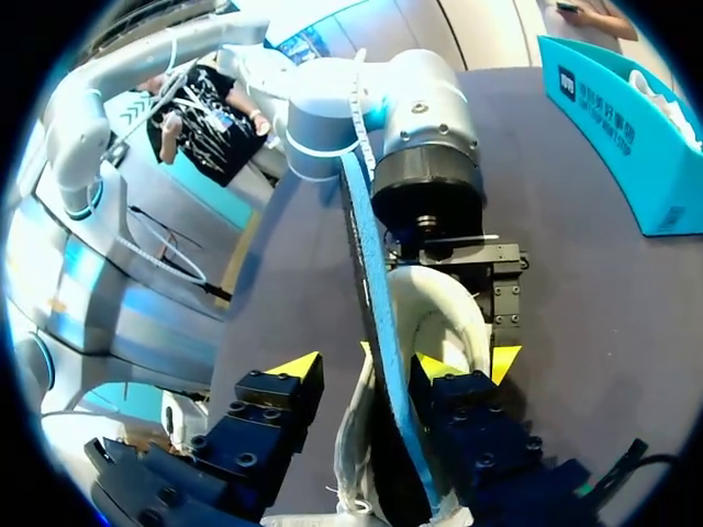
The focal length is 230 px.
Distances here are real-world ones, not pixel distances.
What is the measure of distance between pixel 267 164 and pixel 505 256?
121.7cm

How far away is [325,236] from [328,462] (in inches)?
11.57

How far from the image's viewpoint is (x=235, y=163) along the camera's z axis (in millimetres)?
898

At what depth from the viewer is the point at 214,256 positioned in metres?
1.970

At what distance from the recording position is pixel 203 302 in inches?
25.37

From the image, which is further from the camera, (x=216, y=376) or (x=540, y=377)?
(x=216, y=376)

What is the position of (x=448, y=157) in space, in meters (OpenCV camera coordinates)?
(0.044, -0.060, 0.108)

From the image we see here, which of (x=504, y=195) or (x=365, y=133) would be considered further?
(x=504, y=195)

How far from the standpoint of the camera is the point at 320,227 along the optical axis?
345 mm

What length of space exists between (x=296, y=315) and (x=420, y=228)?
21.5cm

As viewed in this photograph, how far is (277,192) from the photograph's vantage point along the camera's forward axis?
483 mm

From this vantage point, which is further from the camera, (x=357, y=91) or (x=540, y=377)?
(x=357, y=91)

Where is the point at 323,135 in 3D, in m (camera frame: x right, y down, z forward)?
(-0.049, -0.150, 0.223)

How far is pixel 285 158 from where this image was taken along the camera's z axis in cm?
107.4

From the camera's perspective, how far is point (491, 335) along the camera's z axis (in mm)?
140

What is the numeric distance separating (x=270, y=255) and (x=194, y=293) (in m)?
0.499

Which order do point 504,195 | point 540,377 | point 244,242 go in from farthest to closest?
point 244,242, point 504,195, point 540,377

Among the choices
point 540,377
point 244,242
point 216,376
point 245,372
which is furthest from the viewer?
point 244,242

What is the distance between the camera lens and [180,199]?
160.0 centimetres

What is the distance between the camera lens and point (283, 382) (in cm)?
7.8

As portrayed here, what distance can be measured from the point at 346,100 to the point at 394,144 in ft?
0.228

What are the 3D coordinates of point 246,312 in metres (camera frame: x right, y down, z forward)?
(-0.200, 0.070, 0.342)

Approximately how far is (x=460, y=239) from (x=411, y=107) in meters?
0.130
